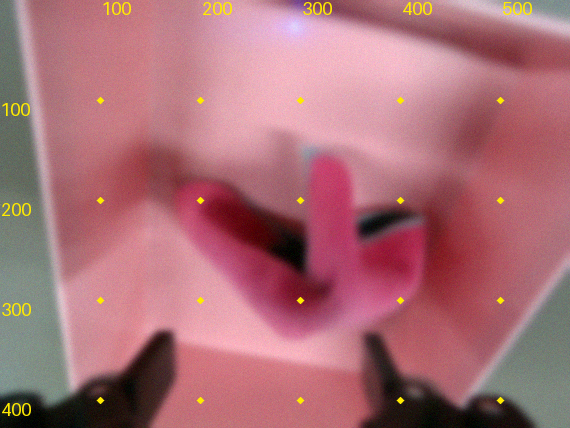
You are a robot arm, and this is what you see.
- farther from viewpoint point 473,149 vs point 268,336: Point 268,336.
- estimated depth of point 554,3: 204 mm.
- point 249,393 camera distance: 326 mm.
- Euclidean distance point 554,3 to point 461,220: 138 mm.
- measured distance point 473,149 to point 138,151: 224 mm.
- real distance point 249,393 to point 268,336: 50 mm.
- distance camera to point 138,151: 245 mm.
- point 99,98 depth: 186 mm.
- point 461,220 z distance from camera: 258 mm.
